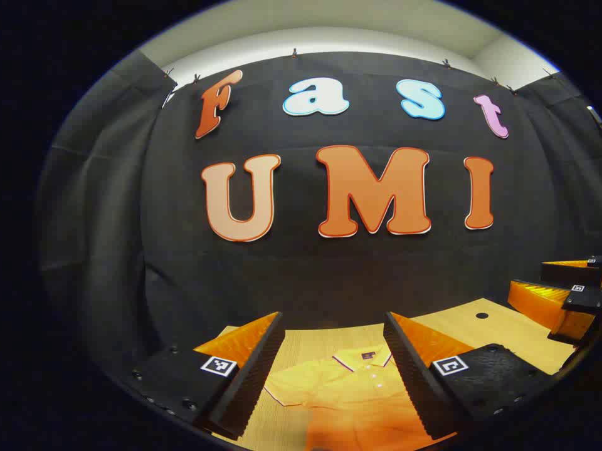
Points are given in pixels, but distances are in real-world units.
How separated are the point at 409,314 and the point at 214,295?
75.5 cm

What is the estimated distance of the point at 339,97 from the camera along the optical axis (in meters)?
0.63

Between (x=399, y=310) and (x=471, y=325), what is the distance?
296 mm

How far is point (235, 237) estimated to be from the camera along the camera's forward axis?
2.209ft

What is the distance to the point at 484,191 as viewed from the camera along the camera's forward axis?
53.2cm

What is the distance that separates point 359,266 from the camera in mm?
634

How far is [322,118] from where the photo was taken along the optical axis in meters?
0.64

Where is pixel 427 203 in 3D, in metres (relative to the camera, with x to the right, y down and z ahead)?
(0.424, -0.087, 0.580)

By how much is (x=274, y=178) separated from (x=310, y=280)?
1.338ft

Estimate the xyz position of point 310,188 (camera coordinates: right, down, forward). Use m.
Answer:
(0.027, -0.138, 0.642)

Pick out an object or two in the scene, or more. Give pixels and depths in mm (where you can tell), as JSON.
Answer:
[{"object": "striped collar", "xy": [344, 361], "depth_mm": 432}, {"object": "light wooden tabletop", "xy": [499, 332]}, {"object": "pale ceiling", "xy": [333, 12]}, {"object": "black cloth wall", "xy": [333, 275], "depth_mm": 646}]

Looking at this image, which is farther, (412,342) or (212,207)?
(212,207)

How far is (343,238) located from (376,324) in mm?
402

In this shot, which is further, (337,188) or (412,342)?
(337,188)

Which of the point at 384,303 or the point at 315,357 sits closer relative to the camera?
the point at 315,357

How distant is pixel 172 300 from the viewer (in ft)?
2.03

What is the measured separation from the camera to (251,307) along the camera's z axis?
683 mm

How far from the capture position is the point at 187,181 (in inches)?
27.48
